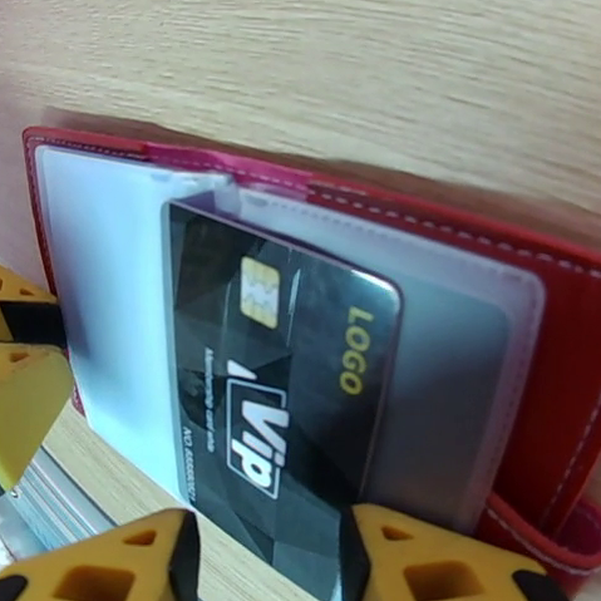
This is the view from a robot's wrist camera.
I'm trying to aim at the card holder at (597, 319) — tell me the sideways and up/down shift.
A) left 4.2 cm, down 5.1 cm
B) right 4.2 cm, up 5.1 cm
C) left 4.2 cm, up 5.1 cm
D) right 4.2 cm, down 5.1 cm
B) right 4.2 cm, up 5.1 cm
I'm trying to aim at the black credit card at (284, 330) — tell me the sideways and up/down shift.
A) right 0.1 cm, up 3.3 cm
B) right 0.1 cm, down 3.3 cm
A) right 0.1 cm, up 3.3 cm
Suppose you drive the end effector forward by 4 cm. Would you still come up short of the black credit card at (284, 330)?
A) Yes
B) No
B) No
